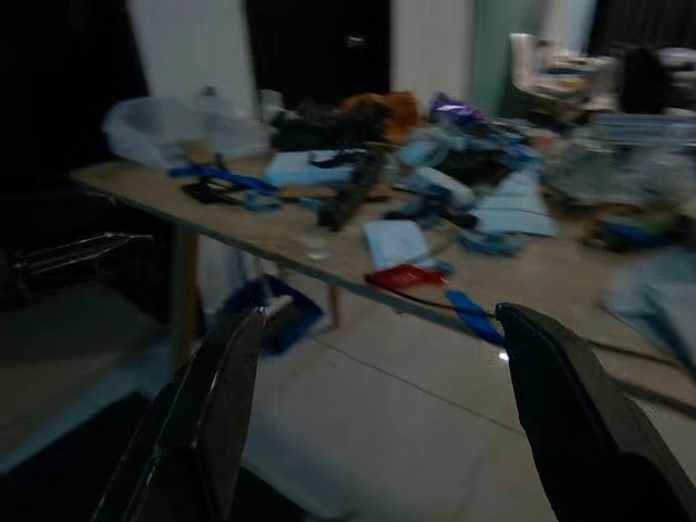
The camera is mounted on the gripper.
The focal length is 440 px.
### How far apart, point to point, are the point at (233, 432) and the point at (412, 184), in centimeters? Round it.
roughly 53 cm

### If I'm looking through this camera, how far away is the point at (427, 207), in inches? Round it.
Roughly 20 in.

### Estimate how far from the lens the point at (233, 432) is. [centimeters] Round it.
Roughly 8 cm from the viewpoint.

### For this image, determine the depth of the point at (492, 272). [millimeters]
414 mm from the camera.

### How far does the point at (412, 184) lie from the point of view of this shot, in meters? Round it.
The camera is 0.59 m from the point at (412, 184).

